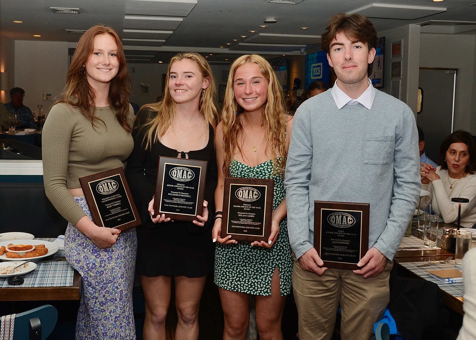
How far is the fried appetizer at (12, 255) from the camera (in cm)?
198.4
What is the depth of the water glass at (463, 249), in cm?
228.7
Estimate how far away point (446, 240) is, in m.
2.504
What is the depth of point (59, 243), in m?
2.438
